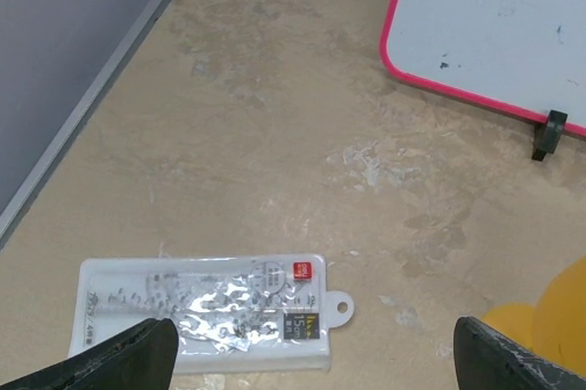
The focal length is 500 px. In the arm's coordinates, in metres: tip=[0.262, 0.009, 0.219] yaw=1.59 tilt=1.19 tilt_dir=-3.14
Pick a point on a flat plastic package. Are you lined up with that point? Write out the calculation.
Flat plastic package: pixel (204, 316)
Spot straight below the gripper: (310, 386)
Gap right in the picture ≈ -0.075 m
Gap up in the picture ≈ 0.045 m
Picture right, in the arm's axes = (cos(yaw), sin(yaw)) = (cos(1.59), sin(1.59)) = (-0.019, 1.000)
Picture up, in the arm's axes = (-sin(yaw), cos(yaw)) = (-1.000, -0.019)
Move = gap right · picture right + gap up · picture up = -0.075 · (-0.019, 1.000) + 0.045 · (-1.000, -0.019) = (-0.044, -0.076) m
Target = tip + move = (0.262, 0.009) + (-0.044, -0.076) = (0.218, -0.067) m
Distance to move = √((-0.044)² + (-0.076)²) = 0.088 m
Lined up (within 0.02 m)? 0.088 ≥ 0.02, so no
